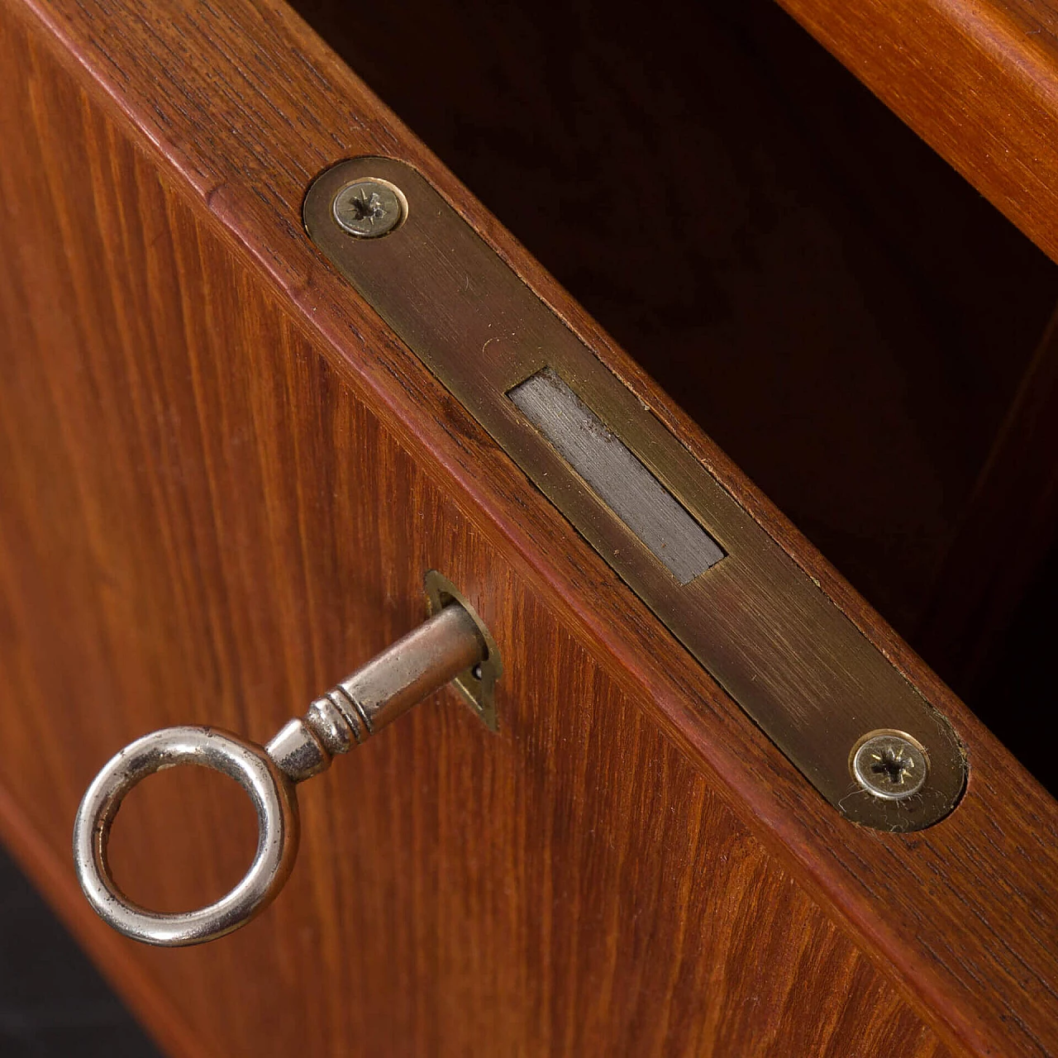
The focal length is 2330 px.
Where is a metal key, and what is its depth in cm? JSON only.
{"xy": [276, 770], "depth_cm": 19.7}
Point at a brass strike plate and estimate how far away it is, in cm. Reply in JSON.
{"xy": [642, 502], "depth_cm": 19.2}
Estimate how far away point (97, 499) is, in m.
0.263
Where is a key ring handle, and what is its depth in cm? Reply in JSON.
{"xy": [170, 755], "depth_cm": 19.8}
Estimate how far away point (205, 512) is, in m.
0.238
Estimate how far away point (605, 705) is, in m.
0.192
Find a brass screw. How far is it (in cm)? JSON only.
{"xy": [888, 765], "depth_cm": 18.4}
